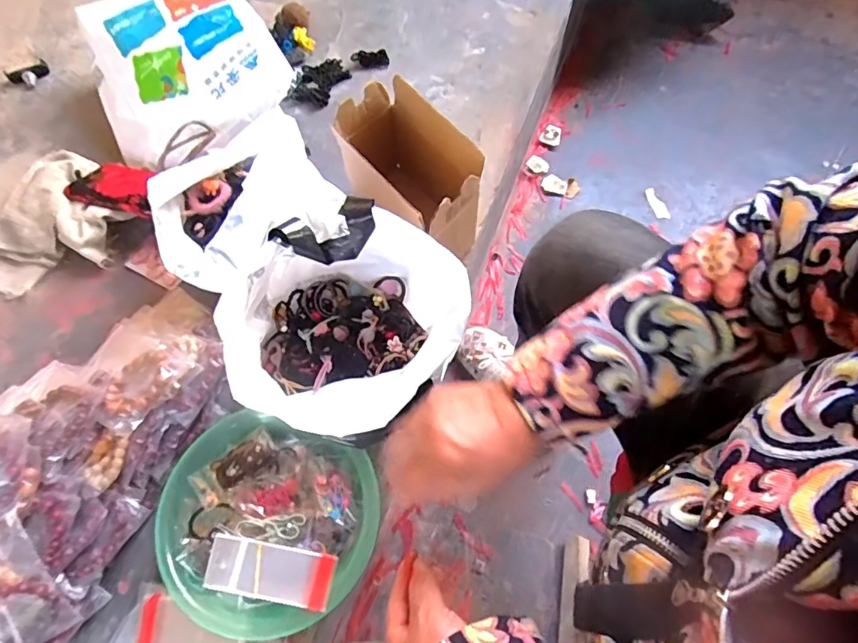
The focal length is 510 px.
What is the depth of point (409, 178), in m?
0.654
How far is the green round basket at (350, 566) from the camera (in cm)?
58.0
